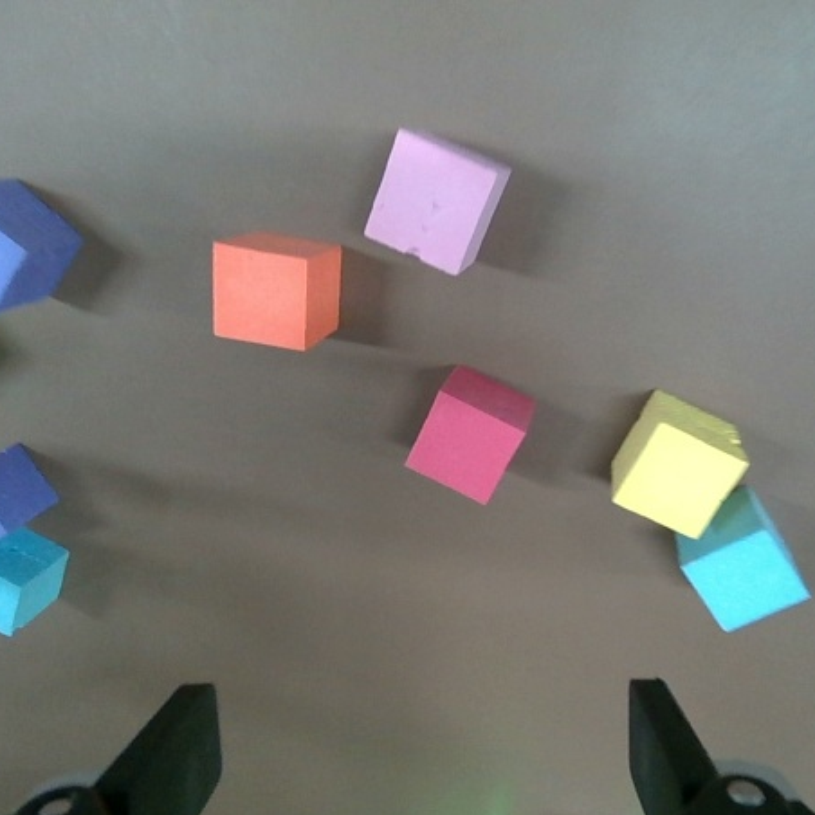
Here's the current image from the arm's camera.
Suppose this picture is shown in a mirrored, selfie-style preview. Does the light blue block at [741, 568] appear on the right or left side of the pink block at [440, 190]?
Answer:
left
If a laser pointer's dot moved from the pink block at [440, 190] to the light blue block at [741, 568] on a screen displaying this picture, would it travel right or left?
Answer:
right
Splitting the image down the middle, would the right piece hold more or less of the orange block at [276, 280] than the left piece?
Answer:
less
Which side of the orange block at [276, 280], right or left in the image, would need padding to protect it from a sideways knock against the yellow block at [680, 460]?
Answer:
right
